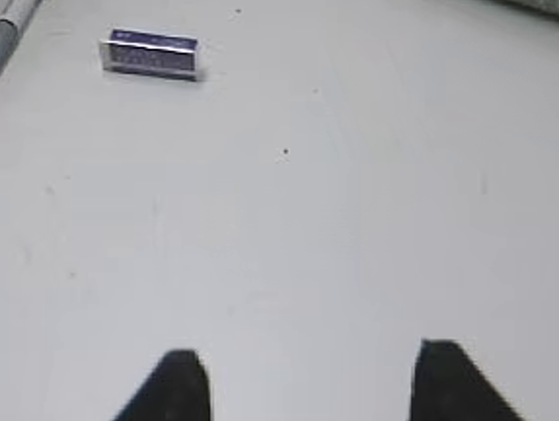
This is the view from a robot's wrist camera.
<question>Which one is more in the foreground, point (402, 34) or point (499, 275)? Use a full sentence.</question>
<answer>Checking point (402, 34) against point (499, 275), the one with less depth is point (499, 275).</answer>
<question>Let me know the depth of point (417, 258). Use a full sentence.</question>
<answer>From where the picture was taken, point (417, 258) is about 16.1 inches away.</answer>
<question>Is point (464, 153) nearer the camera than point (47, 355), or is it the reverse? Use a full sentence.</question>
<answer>For point (464, 153) versus point (47, 355), closer to the camera is point (47, 355).</answer>
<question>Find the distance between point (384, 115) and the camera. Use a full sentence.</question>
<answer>The camera is separated from point (384, 115) by 18.2 inches.</answer>
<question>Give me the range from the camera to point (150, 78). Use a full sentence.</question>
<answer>In this image, the depth of point (150, 78) is roughly 18.8 inches.</answer>
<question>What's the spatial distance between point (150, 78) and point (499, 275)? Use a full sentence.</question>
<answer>The distance separating point (150, 78) and point (499, 275) is roughly 7.8 inches.</answer>
